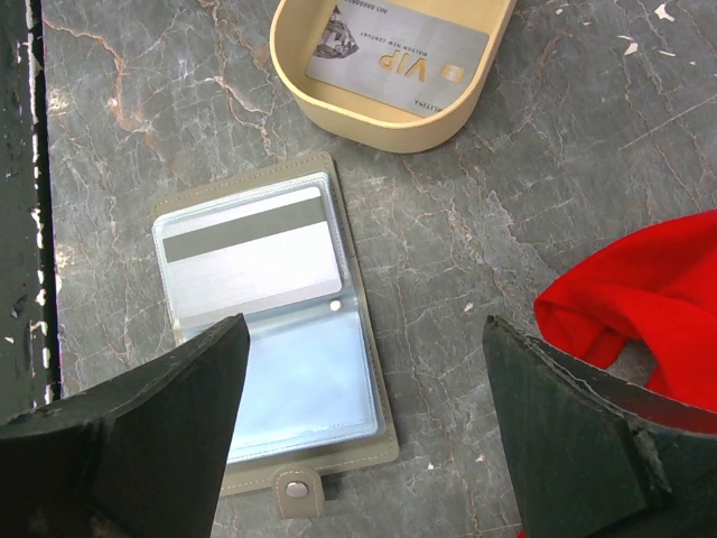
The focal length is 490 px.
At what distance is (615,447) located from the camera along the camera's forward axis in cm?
6.9

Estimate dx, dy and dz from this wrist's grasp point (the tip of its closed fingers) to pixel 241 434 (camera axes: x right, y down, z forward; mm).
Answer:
(-55, 57, 70)

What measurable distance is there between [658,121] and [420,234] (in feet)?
0.433

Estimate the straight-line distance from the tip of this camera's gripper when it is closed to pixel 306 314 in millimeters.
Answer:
97

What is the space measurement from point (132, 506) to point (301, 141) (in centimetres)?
21.6

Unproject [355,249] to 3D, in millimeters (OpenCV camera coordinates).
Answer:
(-1, -10, 253)

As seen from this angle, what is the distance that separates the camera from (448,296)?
9.54 inches

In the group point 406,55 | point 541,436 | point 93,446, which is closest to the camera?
point 93,446

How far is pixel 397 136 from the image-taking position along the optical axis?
230mm

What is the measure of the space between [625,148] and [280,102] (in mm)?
183

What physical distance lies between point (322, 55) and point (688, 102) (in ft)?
0.623

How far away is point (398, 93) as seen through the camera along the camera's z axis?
0.833 ft

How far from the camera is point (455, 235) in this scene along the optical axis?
24.6 centimetres

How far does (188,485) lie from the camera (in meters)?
0.101

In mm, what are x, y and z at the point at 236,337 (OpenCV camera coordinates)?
(-34, 19, 136)

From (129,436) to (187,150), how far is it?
226 millimetres

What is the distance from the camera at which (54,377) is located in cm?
26.8

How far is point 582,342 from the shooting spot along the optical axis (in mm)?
214

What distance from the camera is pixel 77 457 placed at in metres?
0.064

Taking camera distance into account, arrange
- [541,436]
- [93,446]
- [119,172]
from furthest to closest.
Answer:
[119,172]
[541,436]
[93,446]

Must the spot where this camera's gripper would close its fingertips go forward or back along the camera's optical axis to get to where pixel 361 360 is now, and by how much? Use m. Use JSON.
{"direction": "forward", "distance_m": 0.075}

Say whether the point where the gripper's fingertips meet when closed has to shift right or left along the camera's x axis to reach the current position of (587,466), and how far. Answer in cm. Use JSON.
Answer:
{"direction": "right", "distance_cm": 3.6}

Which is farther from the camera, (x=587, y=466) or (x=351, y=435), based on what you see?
(x=351, y=435)

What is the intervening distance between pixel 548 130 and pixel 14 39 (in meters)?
0.321

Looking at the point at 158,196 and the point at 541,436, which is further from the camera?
the point at 158,196

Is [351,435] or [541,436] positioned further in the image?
[351,435]

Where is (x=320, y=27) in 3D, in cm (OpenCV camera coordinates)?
(-2.0, -13.1, 26.4)
